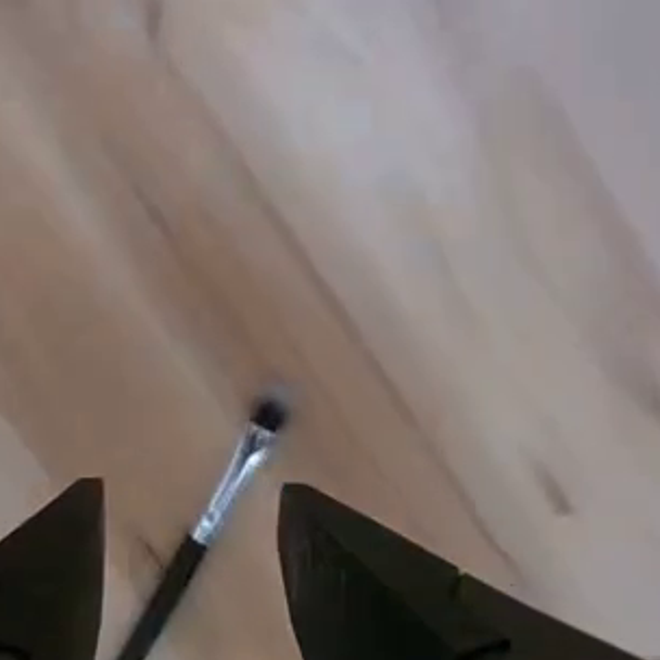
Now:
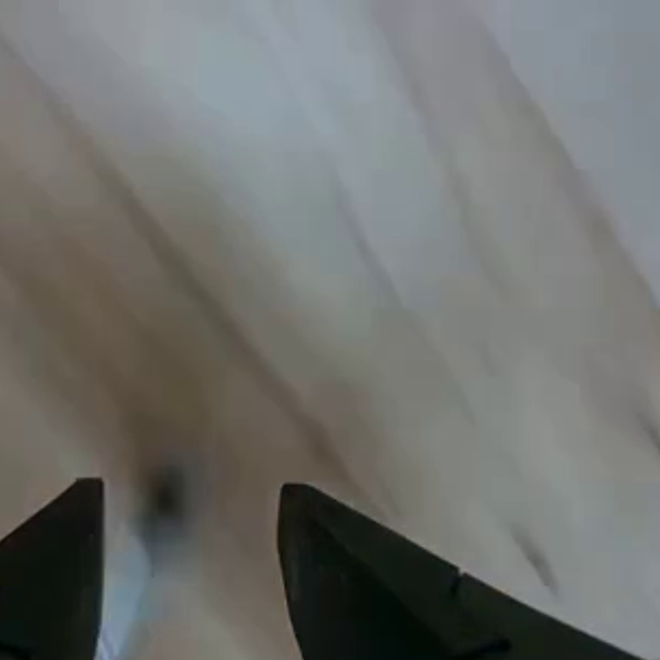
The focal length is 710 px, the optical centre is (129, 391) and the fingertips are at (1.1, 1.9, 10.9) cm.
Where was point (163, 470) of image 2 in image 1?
[262, 398]
